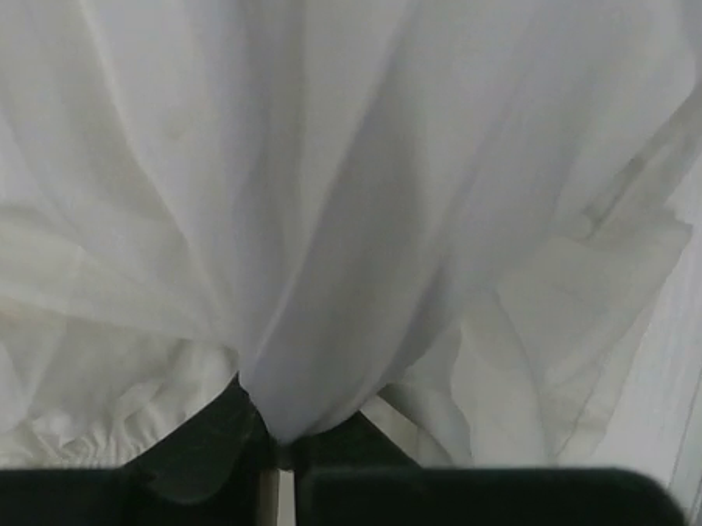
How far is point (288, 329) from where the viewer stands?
0.467ft

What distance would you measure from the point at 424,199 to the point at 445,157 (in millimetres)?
11

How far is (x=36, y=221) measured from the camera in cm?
15.9

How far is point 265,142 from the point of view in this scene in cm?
15.3

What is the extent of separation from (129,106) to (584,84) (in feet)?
0.365

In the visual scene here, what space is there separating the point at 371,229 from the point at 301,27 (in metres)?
0.051

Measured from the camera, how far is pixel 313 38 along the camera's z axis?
148mm

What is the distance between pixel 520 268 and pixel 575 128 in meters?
0.036

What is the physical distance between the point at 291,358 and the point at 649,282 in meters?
0.094

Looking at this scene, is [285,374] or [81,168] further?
[81,168]

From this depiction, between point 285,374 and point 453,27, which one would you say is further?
point 453,27

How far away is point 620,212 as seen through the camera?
0.154m

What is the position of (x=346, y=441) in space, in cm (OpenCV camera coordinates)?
(-0.1, 2.7, 9.2)

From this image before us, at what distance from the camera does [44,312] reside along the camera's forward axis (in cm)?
16.6

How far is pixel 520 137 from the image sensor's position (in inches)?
5.88

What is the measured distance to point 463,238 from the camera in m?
0.153

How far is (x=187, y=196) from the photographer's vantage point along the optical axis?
0.156 meters

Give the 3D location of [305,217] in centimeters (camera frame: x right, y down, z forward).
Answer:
(-1.2, -1.1, 15.4)

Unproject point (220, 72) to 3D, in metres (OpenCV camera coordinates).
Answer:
(-0.032, -0.046, 0.149)

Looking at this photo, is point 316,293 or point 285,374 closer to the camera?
point 285,374

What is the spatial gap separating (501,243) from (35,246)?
4.89 inches
